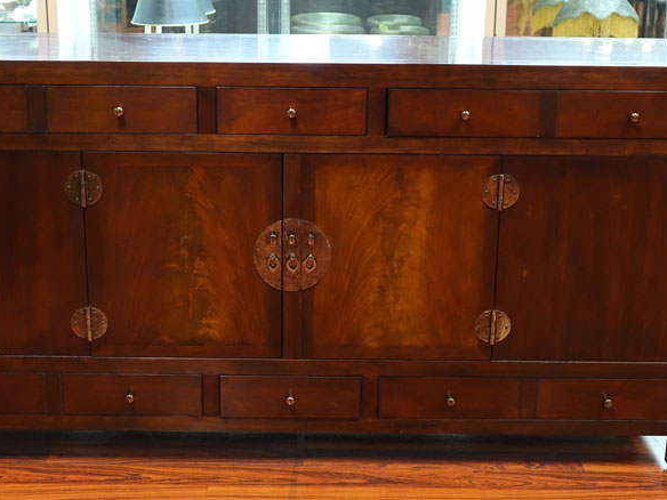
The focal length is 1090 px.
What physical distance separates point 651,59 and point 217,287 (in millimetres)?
1045

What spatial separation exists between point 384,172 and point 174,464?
83 cm

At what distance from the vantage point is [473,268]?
2366 millimetres

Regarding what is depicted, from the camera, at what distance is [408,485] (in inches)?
96.0

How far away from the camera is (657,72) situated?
2235 mm

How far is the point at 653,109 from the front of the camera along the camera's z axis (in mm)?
2257

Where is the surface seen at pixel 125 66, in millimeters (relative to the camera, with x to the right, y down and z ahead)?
(-422, -371, 2198)

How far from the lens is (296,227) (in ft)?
7.65

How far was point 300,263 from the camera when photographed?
7.74 feet

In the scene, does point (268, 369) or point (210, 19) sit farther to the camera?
point (210, 19)

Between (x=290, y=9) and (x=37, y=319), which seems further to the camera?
(x=290, y=9)

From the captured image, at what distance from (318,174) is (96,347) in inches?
24.8

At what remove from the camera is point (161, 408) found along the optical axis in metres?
2.46

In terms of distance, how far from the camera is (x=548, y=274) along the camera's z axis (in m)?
2.38

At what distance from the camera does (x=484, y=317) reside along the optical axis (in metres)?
2.40

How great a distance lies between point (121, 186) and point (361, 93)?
542mm

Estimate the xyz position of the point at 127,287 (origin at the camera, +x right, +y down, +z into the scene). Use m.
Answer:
(-0.45, 0.08, 2.37)

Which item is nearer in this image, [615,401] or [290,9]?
[615,401]

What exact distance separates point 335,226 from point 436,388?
0.44m

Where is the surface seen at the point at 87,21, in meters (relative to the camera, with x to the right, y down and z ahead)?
(-0.98, -0.91, 4.31)

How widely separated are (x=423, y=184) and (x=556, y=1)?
7.59 ft
